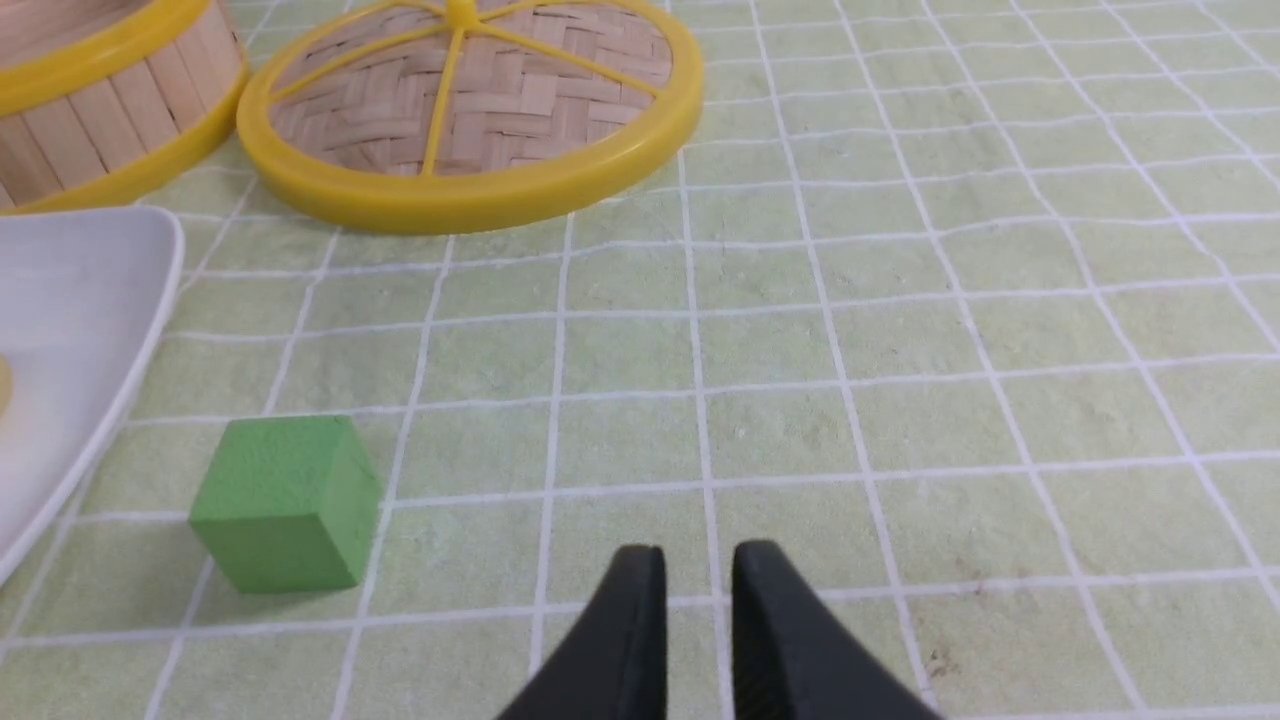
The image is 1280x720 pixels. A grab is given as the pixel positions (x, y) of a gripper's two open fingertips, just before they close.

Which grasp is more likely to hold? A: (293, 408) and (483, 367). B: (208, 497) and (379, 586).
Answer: B

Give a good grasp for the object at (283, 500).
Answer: [[140, 572], [454, 489]]

